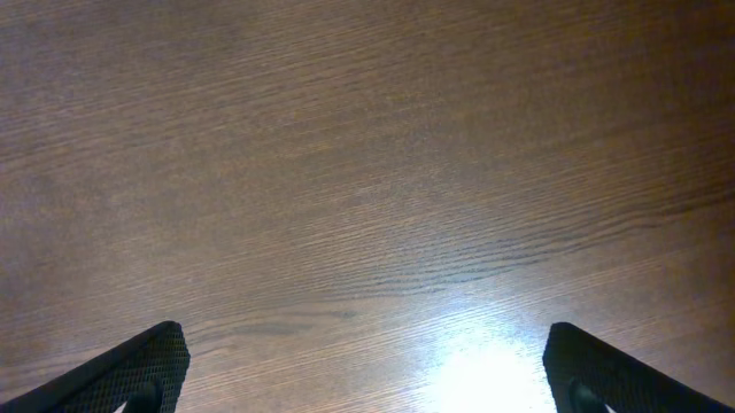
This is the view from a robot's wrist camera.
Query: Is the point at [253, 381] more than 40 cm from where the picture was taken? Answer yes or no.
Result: no
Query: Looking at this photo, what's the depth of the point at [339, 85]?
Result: about 28.4 cm
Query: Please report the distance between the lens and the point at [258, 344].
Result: about 29.7 cm
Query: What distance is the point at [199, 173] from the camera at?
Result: about 28.2 cm
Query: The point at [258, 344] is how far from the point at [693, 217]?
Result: about 38.0 cm
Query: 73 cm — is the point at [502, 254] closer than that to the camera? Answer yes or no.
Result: yes
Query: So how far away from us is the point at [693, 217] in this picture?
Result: about 31.6 cm
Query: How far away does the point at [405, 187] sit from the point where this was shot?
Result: about 29.5 cm
